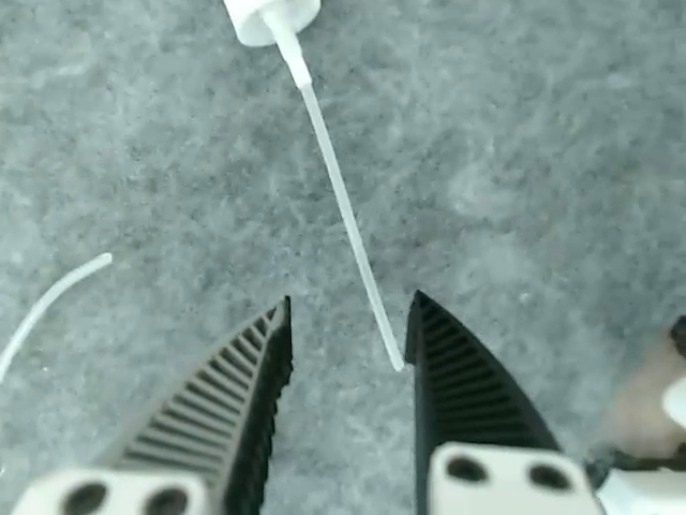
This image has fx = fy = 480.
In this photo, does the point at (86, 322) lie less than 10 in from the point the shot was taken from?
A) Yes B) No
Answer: A)
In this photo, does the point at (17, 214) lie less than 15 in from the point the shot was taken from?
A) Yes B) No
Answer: A)
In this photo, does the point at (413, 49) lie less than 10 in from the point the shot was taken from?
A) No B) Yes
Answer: B)
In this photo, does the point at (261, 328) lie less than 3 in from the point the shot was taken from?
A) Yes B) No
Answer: B)
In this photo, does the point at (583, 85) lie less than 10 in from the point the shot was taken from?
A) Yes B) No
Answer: A)
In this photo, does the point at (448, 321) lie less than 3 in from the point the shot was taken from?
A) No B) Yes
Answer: A)
